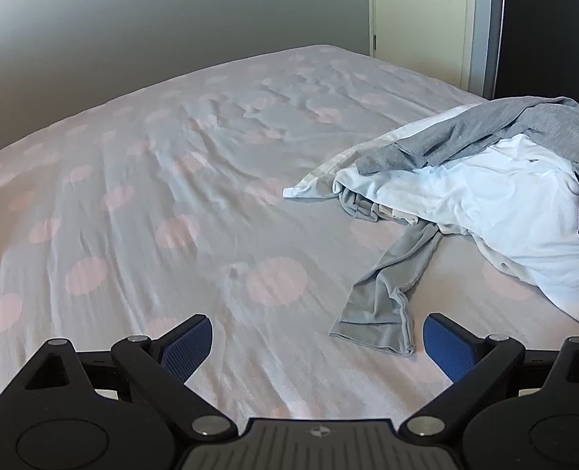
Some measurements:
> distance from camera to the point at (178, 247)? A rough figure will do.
0.48 m.
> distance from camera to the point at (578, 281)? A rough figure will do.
0.29 m.
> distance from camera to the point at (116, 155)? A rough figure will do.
0.72 m.
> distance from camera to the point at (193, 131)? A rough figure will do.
0.75 m.
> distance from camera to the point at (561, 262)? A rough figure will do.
0.30 m.
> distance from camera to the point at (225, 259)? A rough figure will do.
0.45 m.
